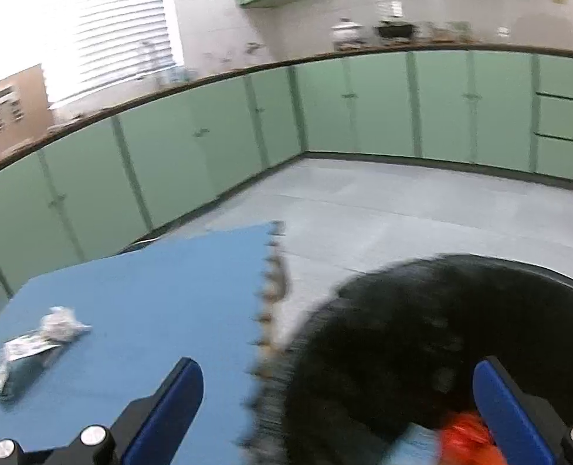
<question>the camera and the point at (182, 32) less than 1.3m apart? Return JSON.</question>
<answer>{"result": false}</answer>
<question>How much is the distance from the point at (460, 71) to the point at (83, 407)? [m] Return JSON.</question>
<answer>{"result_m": 2.01}</answer>
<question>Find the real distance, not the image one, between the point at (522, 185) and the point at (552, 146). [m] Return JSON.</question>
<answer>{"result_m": 0.28}</answer>
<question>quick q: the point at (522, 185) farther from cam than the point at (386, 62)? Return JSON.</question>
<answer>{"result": false}</answer>
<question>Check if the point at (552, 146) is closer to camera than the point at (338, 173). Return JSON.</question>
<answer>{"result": true}</answer>
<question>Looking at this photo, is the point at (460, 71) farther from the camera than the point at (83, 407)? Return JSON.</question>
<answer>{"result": true}</answer>
